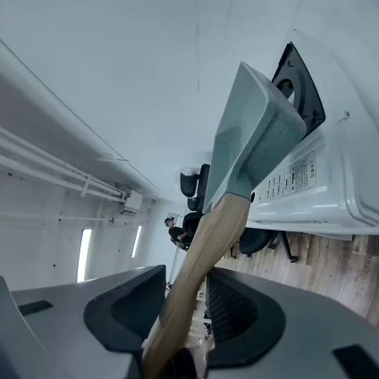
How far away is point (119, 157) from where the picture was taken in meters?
1.92

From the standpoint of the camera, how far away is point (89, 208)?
2997 millimetres

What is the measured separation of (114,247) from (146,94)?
16.013 ft

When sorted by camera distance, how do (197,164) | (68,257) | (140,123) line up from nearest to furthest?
(140,123) < (197,164) < (68,257)

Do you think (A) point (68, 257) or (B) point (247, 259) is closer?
(B) point (247, 259)

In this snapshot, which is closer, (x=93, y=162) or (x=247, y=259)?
(x=247, y=259)

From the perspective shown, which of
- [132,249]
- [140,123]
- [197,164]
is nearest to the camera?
[140,123]

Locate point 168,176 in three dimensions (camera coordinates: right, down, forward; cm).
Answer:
(-36.9, -23.1, 235.9)

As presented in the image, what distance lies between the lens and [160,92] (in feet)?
2.27

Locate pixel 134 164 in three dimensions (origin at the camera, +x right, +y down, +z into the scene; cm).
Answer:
(-88.3, -42.1, 207.6)

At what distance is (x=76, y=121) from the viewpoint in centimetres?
107.1

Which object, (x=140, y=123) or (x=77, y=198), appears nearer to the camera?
(x=140, y=123)

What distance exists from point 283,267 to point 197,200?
1.41 m

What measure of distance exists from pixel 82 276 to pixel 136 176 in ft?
7.74

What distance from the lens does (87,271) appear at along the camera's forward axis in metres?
2.87

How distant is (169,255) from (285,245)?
428.1 cm

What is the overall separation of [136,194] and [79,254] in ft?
7.86

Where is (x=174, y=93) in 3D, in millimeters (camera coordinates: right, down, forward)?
(-80, -551, 688)

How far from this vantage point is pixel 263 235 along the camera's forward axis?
0.91 meters

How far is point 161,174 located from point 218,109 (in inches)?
68.09

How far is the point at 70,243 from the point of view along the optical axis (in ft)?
7.83

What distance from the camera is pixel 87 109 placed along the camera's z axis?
0.89 m

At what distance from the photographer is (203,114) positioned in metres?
0.82
